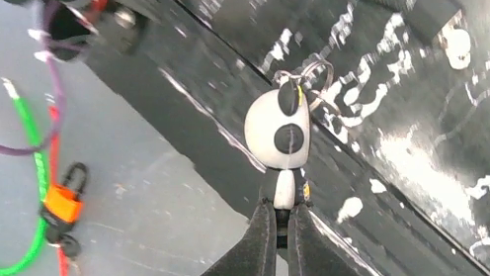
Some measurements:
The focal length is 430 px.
<question>Can the hand, opened 20 mm, get around the padlock at (62,203)?</question>
<answer>no</answer>
<question>Looking at this photo, what's the depth of the padlock at (62,203) (mm)?</question>
<answer>503 mm</answer>
